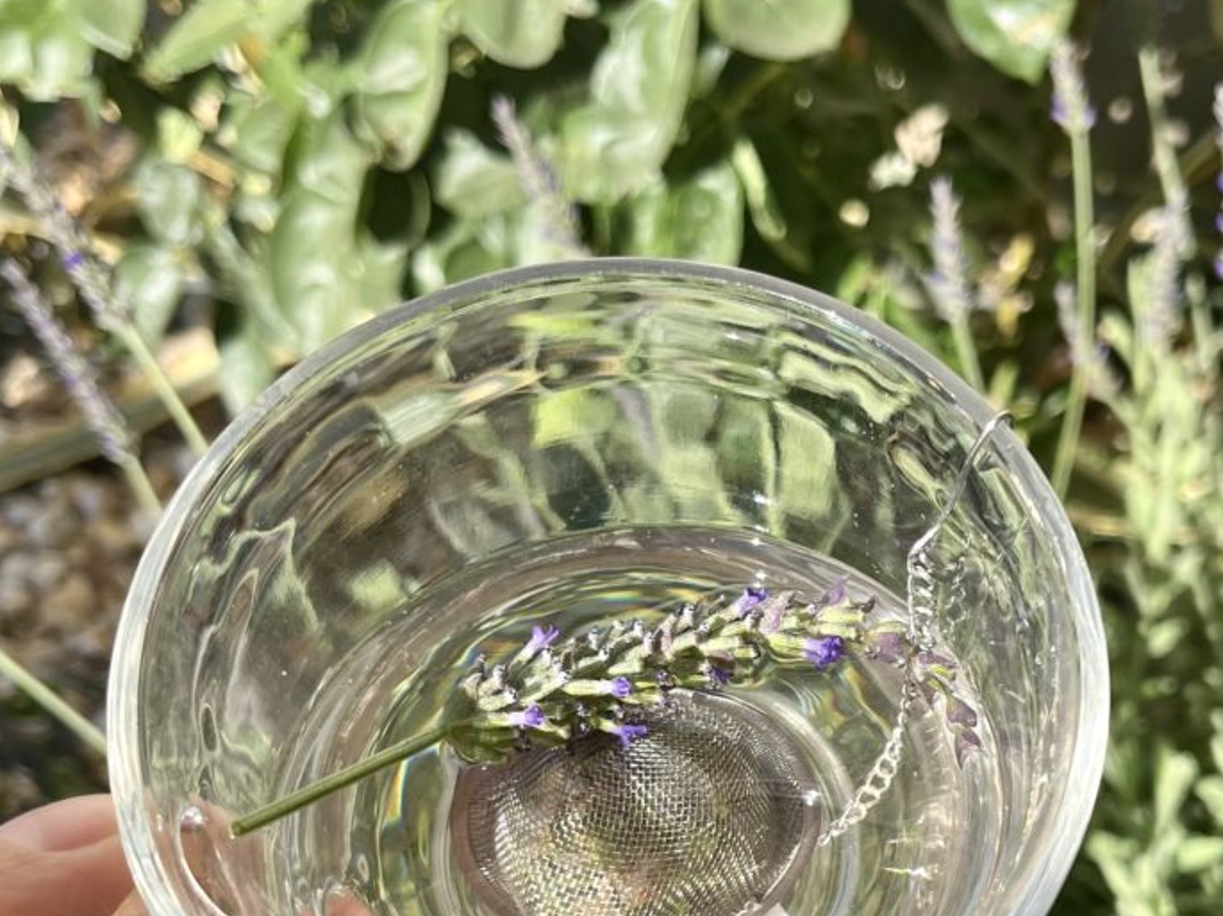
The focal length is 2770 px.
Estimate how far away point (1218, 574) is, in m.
0.376
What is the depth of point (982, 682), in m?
0.279
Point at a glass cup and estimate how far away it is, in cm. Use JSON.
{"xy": [499, 543], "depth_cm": 29.8}
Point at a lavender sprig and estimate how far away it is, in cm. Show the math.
Position in the image: (654, 675)
Opposite edges: (236, 818), (950, 659)
Apparent size = √((950 − 236)² + (818 − 659)²) = 731 px
Physical size ≈ 7.1 cm
Depth = focal length × physical size ÷ apparent size = 2770 × 7.1 ÷ 731 = 26.9 cm
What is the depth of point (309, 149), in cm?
35.4
